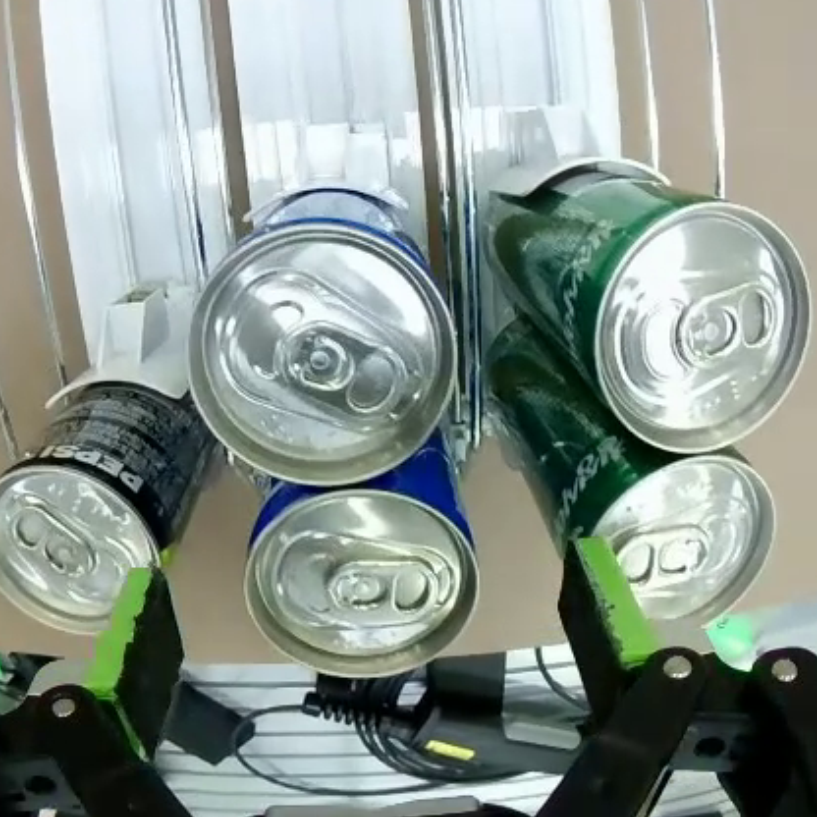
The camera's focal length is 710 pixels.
**I'd like to know the width of the lower-centre blue can at pixel (362, 572). [millimeters]**
51 mm

**How far from the camera would you say the lower-centre blue can at pixel (362, 572) is? [millimeters]**
146 mm

